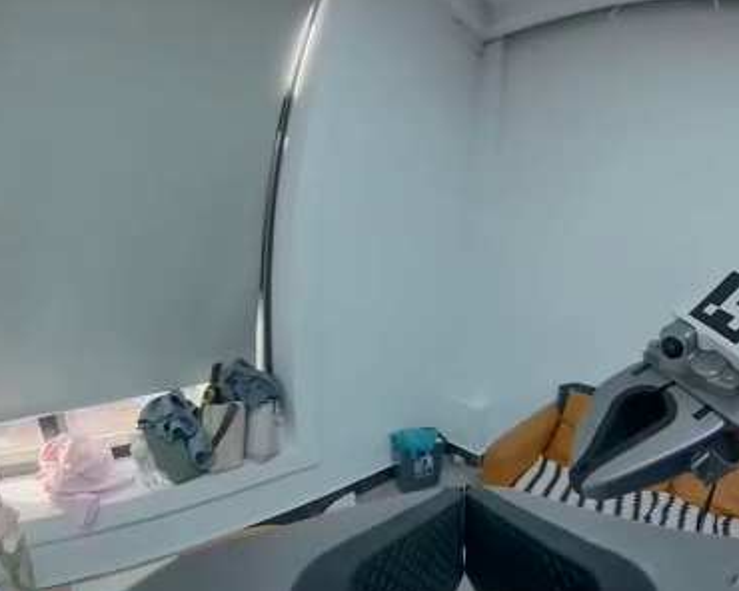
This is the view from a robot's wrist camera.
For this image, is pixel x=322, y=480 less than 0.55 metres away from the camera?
No.
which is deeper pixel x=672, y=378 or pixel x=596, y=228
Pixel x=596, y=228.
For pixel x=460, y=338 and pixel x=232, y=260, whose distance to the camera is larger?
Pixel x=460, y=338.
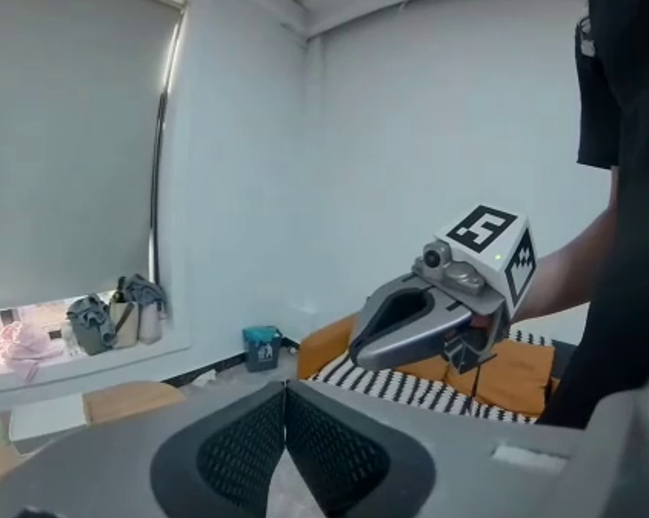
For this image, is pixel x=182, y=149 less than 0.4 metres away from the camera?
No.
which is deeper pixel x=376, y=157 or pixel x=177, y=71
Pixel x=376, y=157.
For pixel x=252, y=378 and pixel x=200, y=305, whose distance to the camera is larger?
Pixel x=252, y=378.
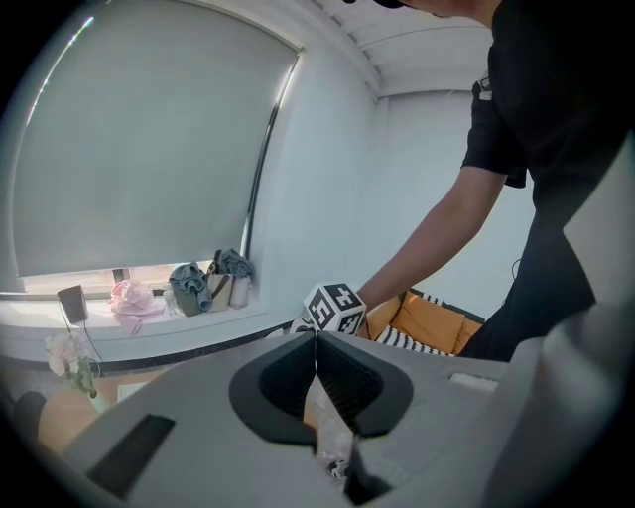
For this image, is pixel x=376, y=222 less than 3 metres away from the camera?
Yes.
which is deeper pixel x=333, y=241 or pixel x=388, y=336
Pixel x=333, y=241.
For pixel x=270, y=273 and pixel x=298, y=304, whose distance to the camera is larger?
Pixel x=298, y=304.
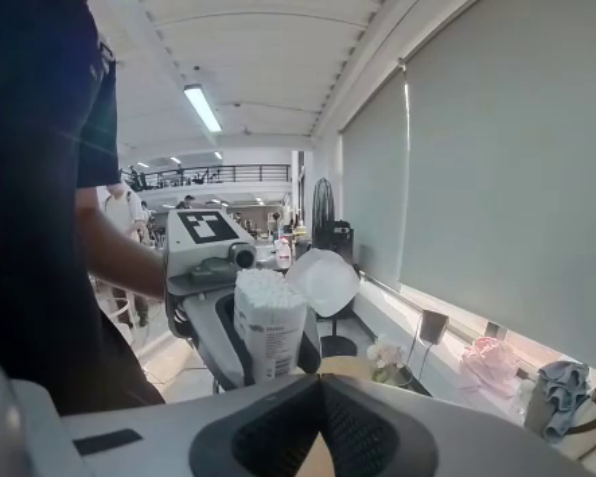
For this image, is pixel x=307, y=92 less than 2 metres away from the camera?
No.
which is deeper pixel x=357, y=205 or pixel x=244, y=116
Pixel x=244, y=116.
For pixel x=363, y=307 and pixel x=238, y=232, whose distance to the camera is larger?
Pixel x=363, y=307.
